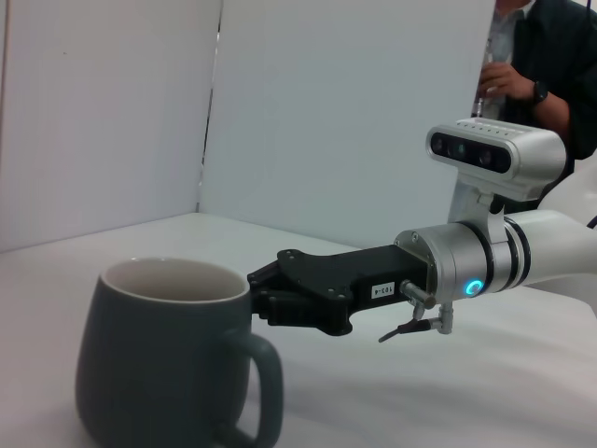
Give me the depth of the point at (36, 175). (in cm) A rough figure will do.
59 cm
Give me the depth of the point at (535, 379). (in cm) A rough figure will do.
47 cm
Give me the depth of the point at (156, 74). (in cm) A rough figure will do.
75 cm
Give me the depth of the point at (397, 201). (in cm) A rough figure will do.
85 cm
Give me the depth of the point at (172, 200). (in cm) A rough figure will do.
86 cm
Give me the depth of the point at (230, 14). (in cm) A rough figure will do.
89 cm
What's the distance to the point at (458, 55) from the camera position (cm)? A rough figure will do.
79 cm
Taking depth into account, what's the distance between the point at (535, 379) and the point at (230, 14) (cm)? A rough figure will do.
69 cm
